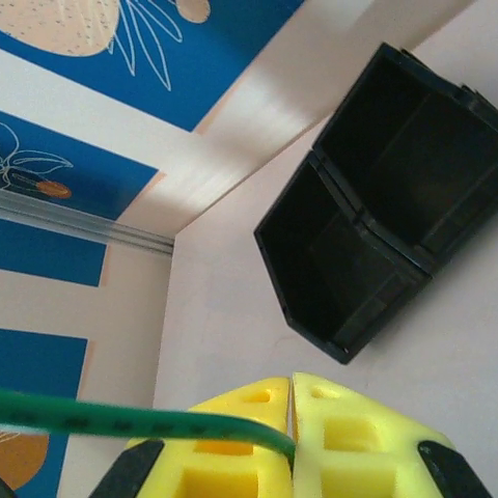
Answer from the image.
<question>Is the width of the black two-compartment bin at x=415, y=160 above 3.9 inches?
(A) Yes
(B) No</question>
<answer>(A)</answer>
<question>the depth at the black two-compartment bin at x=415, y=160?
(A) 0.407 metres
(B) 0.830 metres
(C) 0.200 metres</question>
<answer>(A)</answer>
